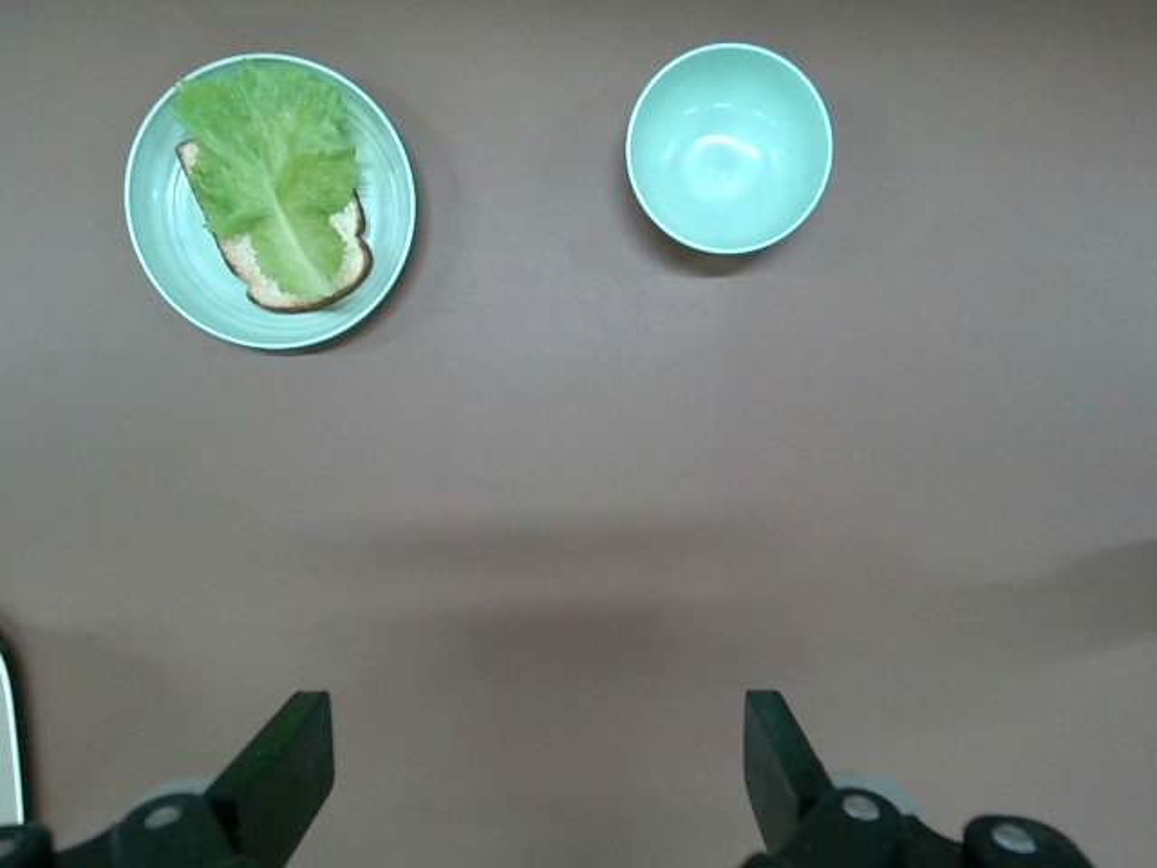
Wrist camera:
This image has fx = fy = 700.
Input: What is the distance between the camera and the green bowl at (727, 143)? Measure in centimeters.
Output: Close to 49.6cm.
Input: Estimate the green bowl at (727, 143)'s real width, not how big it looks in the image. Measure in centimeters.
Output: About 13.6cm.
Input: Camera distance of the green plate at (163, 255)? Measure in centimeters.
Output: About 49.1cm from the camera.
